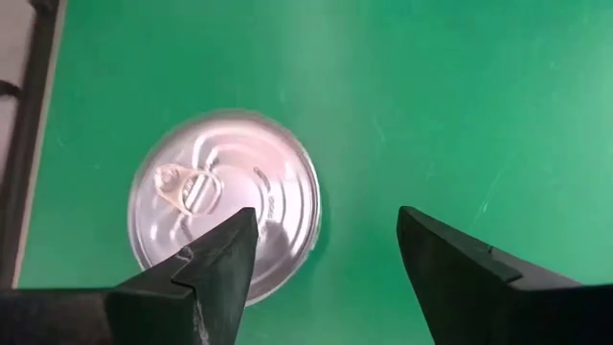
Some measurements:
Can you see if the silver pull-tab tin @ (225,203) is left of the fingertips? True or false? true
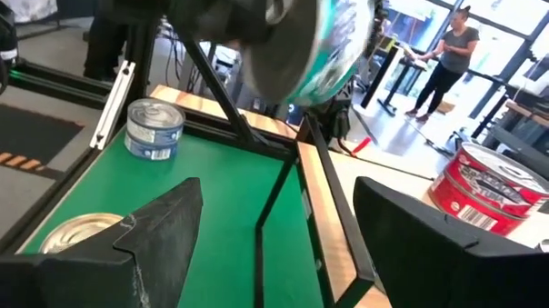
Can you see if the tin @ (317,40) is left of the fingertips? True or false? false
